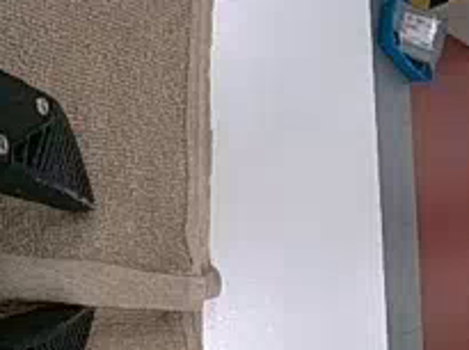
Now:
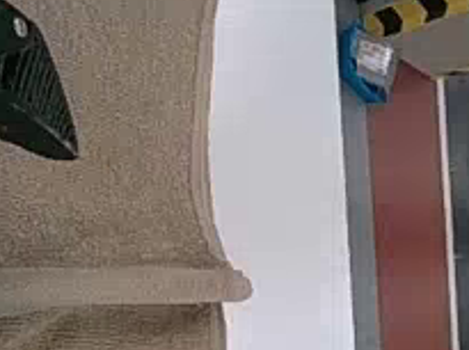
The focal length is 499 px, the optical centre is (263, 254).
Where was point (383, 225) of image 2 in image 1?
[426, 210]
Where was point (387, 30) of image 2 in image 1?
[434, 1]
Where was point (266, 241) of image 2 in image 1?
[281, 220]
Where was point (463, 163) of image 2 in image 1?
out of view
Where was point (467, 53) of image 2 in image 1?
out of view
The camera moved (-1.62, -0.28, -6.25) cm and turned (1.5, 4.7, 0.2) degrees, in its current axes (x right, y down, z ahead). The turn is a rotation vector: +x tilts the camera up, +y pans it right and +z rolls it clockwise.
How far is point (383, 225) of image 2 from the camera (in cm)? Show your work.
Same point in image 1: (426, 210)
Lens distortion: small
With the camera's turn undone = (426, 210) rotated by (-1.5, -4.7, -0.2) degrees = (381, 224)
Disparity in x = 381 - 383 = -2 px, too small to triangulate
Estimated depth ≈ 223.9 cm
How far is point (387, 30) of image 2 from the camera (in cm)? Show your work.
Same point in image 1: (434, 1)
Lens distortion: small
With the camera's turn undone = (434, 1) rotated by (-1.5, -4.7, -0.2) degrees = (387, 22)
Disparity in y = 22 - 30 = -8 px, too small to triangulate
Estimated depth ≈ 213.2 cm
